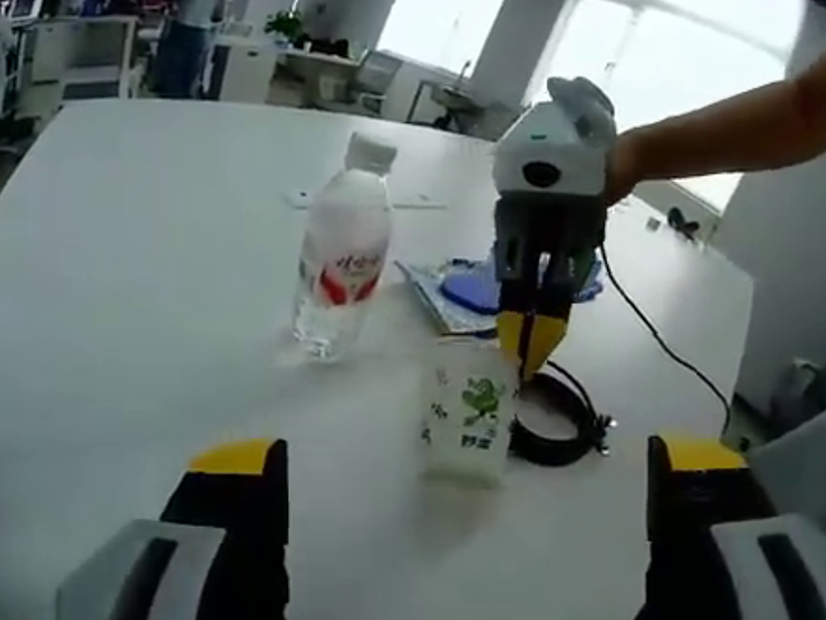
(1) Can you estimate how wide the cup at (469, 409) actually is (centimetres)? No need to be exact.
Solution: Maybe 5 centimeters.
